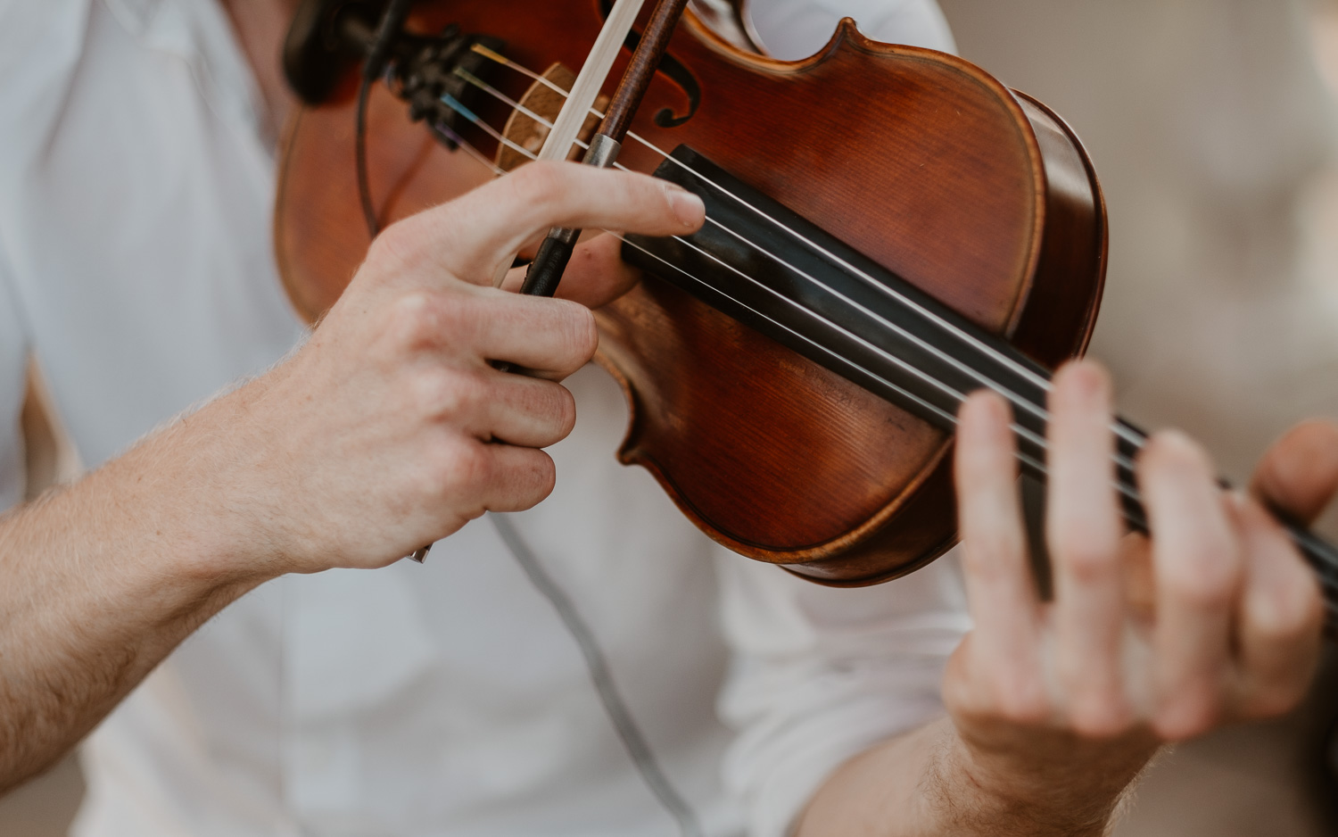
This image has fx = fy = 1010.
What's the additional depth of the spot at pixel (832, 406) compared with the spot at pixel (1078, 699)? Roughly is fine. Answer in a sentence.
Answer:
The depth of the spot at pixel (832, 406) minus the depth of the spot at pixel (1078, 699) comes out to 0.06 meters.
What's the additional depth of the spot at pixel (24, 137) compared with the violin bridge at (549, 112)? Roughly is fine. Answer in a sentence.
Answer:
The depth of the spot at pixel (24, 137) minus the depth of the violin bridge at (549, 112) comes out to 0.07 meters.
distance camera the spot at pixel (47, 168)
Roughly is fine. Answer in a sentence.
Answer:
As far as I can tell, the spot at pixel (47, 168) is 0.42 meters from the camera.
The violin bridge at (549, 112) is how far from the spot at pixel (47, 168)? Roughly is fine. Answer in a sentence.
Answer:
The distance from the spot at pixel (47, 168) to the violin bridge at (549, 112) is 0.23 meters.
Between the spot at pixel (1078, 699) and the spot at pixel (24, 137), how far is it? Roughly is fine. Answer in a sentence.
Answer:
The segment joining the spot at pixel (24, 137) and the spot at pixel (1078, 699) has a length of 0.44 meters.
